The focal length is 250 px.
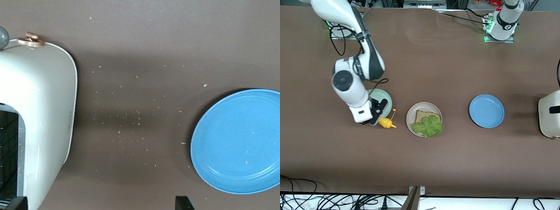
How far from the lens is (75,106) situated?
43.0 cm

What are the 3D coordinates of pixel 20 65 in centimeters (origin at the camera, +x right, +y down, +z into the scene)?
(-12.7, -4.2, 25.3)

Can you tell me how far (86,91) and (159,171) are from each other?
205 mm

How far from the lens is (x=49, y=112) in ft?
0.927

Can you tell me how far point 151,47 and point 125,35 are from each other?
0.046 m

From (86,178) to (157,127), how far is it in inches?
6.79

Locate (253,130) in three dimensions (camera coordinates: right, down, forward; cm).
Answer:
(19.7, 4.5, 45.0)

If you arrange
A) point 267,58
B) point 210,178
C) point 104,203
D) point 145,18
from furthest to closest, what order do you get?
point 104,203 > point 210,178 > point 267,58 > point 145,18

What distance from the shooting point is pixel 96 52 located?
404mm

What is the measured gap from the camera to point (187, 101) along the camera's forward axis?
1.427ft

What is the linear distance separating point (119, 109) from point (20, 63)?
8.20 inches

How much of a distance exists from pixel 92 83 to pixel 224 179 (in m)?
0.300

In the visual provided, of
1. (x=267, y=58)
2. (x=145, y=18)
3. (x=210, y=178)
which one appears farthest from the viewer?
(x=210, y=178)

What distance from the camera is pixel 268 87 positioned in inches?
17.02

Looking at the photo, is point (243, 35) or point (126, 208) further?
point (126, 208)

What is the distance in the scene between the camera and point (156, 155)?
18.31 inches

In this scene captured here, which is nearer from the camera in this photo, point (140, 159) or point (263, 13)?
point (263, 13)

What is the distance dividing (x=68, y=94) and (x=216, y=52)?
242 mm

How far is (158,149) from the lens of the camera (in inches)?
18.17

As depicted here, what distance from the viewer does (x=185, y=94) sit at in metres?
0.431

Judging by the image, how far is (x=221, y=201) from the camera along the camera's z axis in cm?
50.2

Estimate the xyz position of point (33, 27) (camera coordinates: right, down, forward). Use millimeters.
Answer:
(-171, -125, 387)

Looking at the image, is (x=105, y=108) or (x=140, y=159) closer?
(x=105, y=108)
